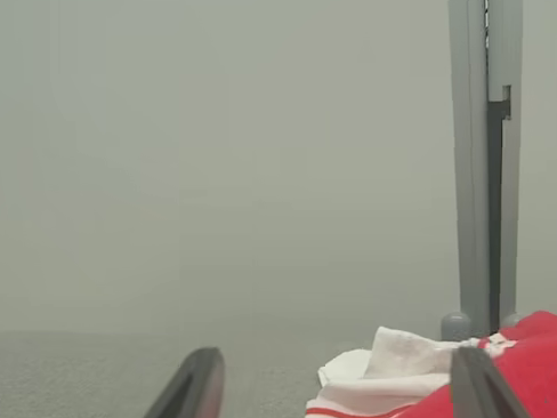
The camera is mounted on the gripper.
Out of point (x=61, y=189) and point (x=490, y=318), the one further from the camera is point (x=61, y=189).
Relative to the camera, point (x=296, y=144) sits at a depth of 71.0cm.
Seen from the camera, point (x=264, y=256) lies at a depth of 77.5cm.
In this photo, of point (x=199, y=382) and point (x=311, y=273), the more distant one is point (x=311, y=273).
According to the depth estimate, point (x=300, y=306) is 77.7cm from the camera.
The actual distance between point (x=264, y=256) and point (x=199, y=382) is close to 68.3cm.
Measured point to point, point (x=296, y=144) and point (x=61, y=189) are 38.0cm apart.
